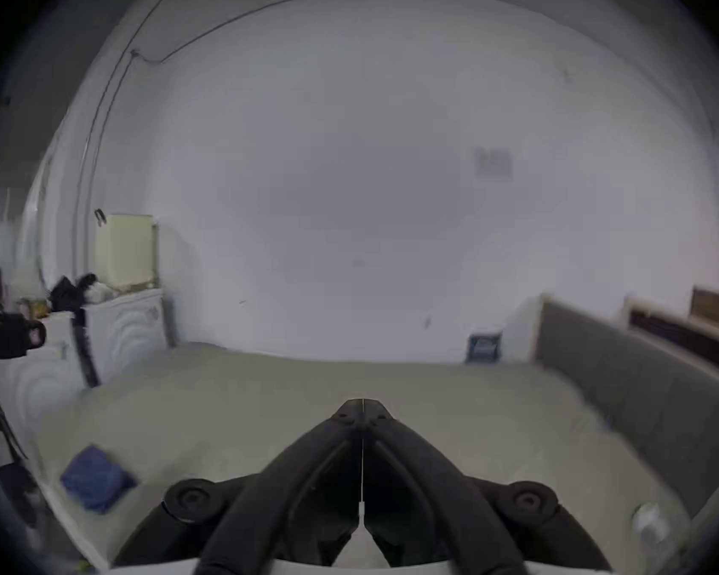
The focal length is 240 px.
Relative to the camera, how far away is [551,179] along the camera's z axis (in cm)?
93.6

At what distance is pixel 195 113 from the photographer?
1160mm

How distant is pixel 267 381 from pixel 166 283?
1.099m

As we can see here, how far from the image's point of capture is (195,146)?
118.4 cm

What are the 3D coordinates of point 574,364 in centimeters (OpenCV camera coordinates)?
(82.9, 28.8, 65.4)

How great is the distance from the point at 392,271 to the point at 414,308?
8.01 inches

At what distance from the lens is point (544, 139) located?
2.957 ft

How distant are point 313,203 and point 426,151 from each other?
0.611 metres

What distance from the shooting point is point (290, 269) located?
118.1cm

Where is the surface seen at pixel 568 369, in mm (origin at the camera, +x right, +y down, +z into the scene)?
(833, 321, 688)

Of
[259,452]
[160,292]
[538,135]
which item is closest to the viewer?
[259,452]

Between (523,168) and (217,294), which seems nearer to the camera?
(523,168)

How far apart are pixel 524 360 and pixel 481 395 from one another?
0.493 meters

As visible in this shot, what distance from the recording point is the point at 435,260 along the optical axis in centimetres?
108.8

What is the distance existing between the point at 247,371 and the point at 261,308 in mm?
362

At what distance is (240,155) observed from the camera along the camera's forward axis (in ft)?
3.778

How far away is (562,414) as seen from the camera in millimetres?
522

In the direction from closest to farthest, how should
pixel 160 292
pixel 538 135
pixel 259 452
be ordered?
pixel 259 452 → pixel 538 135 → pixel 160 292

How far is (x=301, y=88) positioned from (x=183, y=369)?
1602 mm

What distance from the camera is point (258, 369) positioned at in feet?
3.314

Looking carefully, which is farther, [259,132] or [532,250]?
[259,132]

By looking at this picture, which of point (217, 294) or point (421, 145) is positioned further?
point (217, 294)

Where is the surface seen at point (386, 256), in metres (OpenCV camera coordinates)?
(0.125, -0.146, 1.115)
